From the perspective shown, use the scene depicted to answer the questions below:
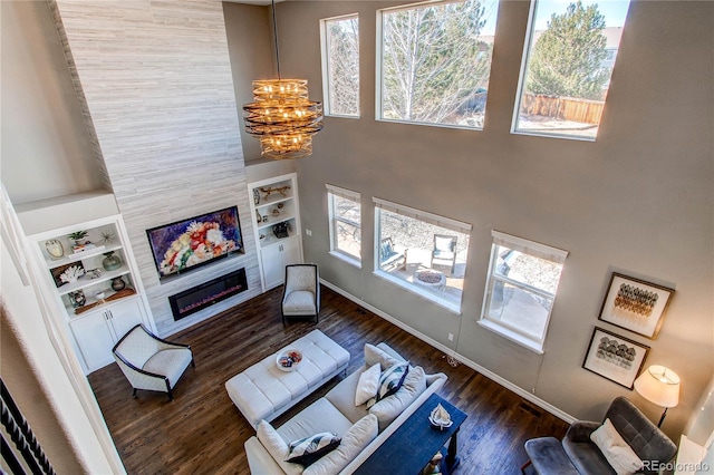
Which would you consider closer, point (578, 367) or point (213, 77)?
point (578, 367)

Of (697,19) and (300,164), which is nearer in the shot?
(697,19)

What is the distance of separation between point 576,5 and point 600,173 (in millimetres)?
1610

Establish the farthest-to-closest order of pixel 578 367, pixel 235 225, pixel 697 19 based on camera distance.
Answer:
1. pixel 235 225
2. pixel 578 367
3. pixel 697 19

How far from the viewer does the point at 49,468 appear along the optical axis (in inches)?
27.1

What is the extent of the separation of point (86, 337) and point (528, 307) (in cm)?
626

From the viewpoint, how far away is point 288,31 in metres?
6.27

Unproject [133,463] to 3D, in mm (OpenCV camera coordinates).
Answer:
(-2616, 2642, 4309)

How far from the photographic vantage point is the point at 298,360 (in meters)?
5.09

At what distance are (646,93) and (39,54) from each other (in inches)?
268

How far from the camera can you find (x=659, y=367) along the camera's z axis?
3.67 meters

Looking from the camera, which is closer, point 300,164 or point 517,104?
point 517,104

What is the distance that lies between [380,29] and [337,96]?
1.33 meters

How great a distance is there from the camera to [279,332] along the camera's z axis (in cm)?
635

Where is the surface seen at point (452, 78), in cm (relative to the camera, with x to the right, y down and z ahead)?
(119, -199, 461)

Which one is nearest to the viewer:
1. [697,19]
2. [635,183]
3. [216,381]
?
[697,19]

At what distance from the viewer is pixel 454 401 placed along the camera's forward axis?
16.5ft

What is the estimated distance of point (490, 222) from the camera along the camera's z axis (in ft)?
15.4

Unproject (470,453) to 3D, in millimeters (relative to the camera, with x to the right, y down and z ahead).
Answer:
(1342, 2559, 4367)

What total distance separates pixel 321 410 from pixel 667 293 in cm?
385

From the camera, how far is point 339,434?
13.6ft

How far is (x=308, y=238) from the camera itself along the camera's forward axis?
768 cm

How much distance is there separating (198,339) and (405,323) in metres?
3.54
